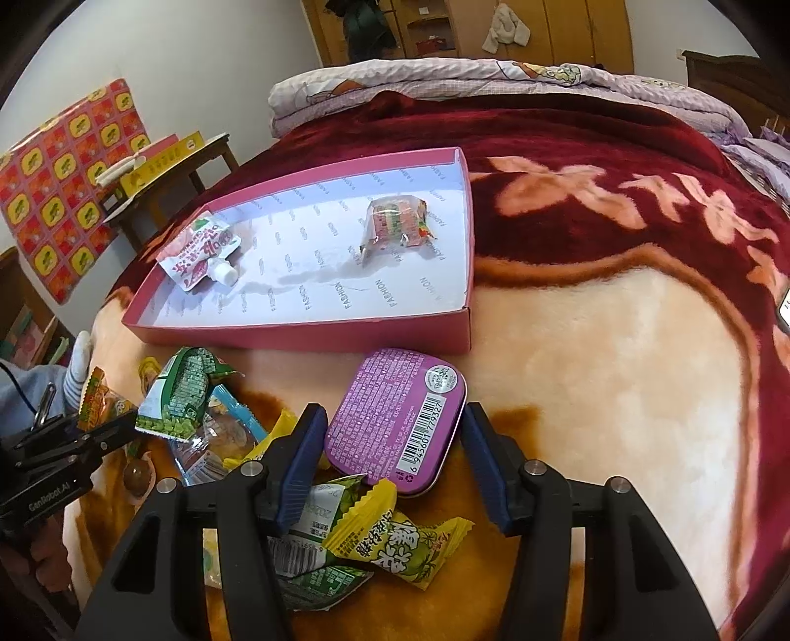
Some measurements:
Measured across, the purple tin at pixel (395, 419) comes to 1.9 inches.
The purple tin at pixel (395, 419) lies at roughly 4.4 inches from the camera.
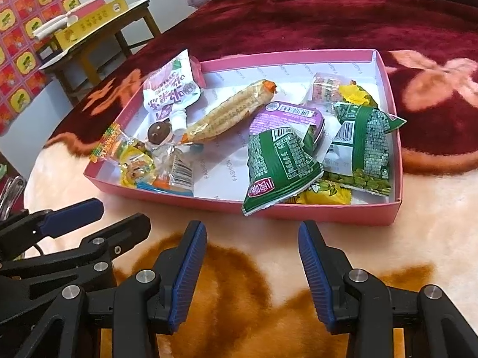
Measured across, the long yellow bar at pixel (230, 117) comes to 0.9 inches.
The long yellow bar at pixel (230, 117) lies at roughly 8.5 inches from the camera.
